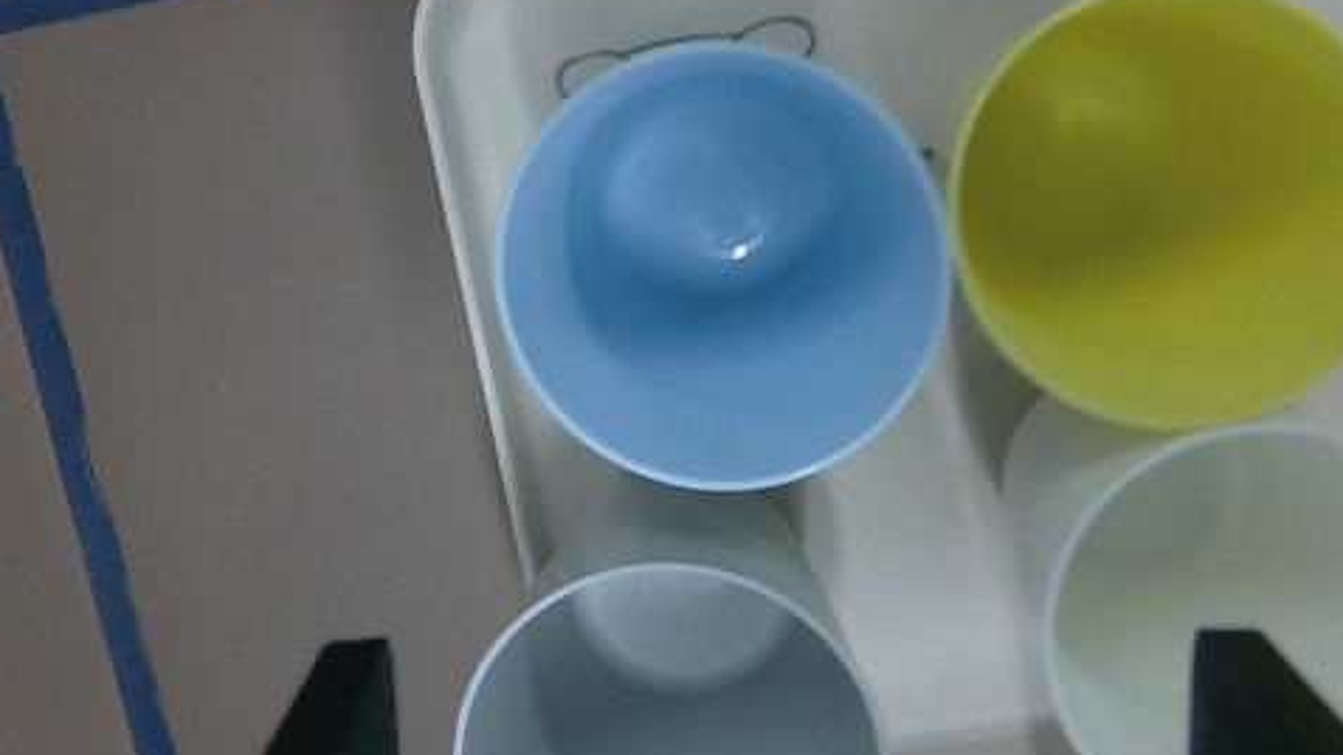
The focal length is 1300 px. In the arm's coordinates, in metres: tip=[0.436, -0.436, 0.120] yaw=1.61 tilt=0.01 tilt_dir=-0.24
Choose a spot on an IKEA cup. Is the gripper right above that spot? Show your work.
IKEA cup: pixel (722, 257)
Where the gripper would land: (760, 510)
Gap right in the picture ~ -0.005 m
Gap up in the picture ~ 0.029 m
Picture right, in the arm's axes = (cos(yaw), sin(yaw)) = (cos(1.61), sin(1.61)) = (-0.039, 0.999)
Picture up, in the arm's axes = (-sin(yaw), cos(yaw)) = (-0.999, -0.039)
Move = gap right * picture right + gap up * picture up = -0.005 * (-0.039, 0.999) + 0.029 * (-0.999, -0.039) = (-0.029, -0.006) m
New position = tip + move = (0.436, -0.436) + (-0.029, -0.006) = (0.407, -0.442) m
Length of the move = sqrt((-0.029)**2 + (-0.006)**2) = 0.030 m
Lined up (within 0.02 m)? 0.030 >= 0.02, so no
